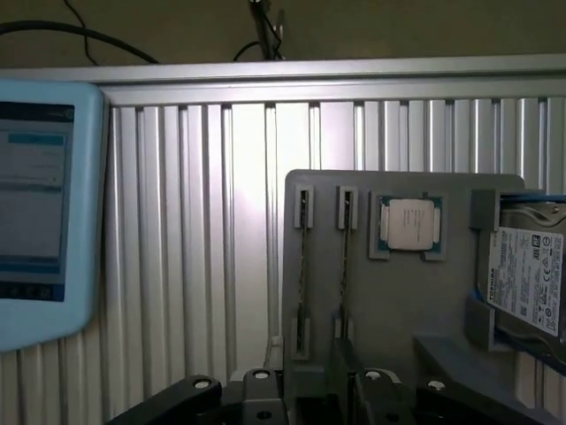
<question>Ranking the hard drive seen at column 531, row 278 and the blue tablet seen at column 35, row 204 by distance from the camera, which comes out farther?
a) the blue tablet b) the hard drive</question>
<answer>a) the blue tablet</answer>
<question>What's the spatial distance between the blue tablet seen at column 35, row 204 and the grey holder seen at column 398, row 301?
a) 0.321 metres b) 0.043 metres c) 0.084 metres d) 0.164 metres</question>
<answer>a) 0.321 metres</answer>
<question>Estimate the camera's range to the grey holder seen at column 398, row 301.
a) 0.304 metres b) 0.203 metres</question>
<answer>a) 0.304 metres</answer>
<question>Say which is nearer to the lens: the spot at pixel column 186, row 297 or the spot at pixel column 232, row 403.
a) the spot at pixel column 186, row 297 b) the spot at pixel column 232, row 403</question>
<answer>b) the spot at pixel column 232, row 403</answer>
